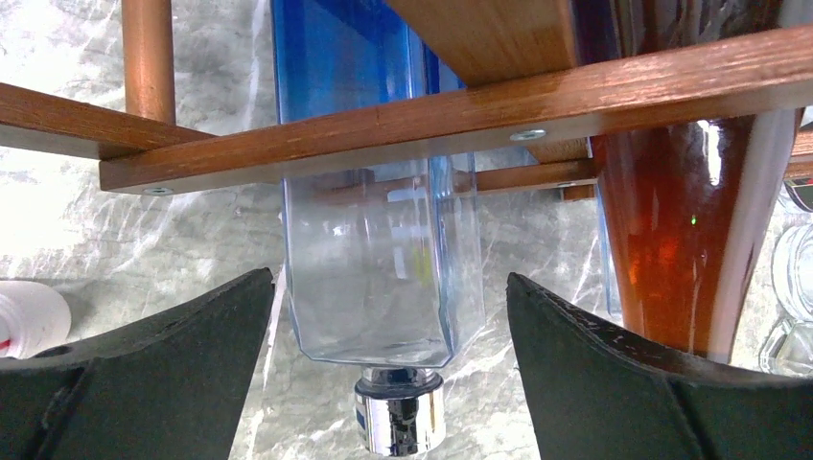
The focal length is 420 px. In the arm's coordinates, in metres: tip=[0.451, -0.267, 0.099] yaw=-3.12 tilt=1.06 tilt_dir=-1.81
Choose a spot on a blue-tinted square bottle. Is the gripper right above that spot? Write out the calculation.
Blue-tinted square bottle: at (383, 260)
Where the gripper would land: (388, 281)
Gap right in the image ≈ -0.005 m
Gap up in the image ≈ 0.007 m
Image right, in the arm's axes = (cos(yaw), sin(yaw)) = (cos(-3.12), sin(-3.12)) = (-1.000, -0.022)
Image up, in the arm's axes = (-sin(yaw), cos(yaw)) = (0.022, -1.000)
Move = gap right × image right + gap up × image up = -0.005 × (-1.000, -0.022) + 0.007 × (0.022, -1.000) = (0.005, -0.007) m
Target = tip + move = (0.451, -0.267) + (0.005, -0.007) = (0.456, -0.274) m
Distance to move = √(0.005² + (-0.007)²) = 0.009 m
Lined up (within 0.02 m)? 0.009 < 0.02, so yes
